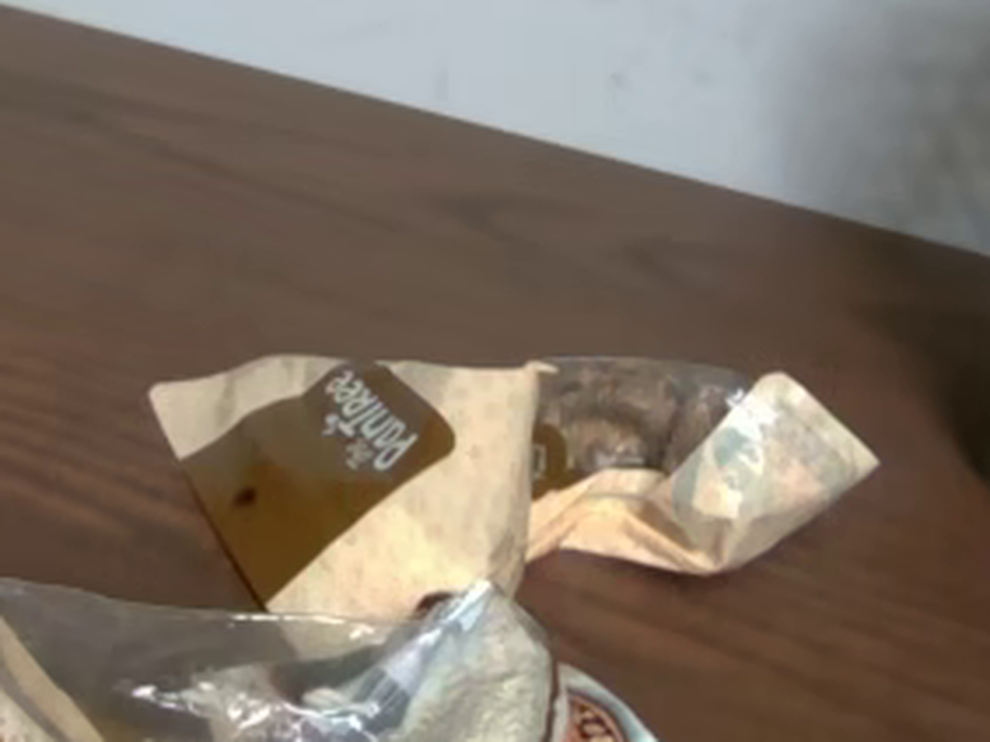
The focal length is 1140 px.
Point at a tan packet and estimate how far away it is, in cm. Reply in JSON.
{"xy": [397, 481], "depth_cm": 29.7}
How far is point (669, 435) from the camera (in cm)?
34.5
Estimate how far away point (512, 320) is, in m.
0.46
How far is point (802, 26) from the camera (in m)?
0.56
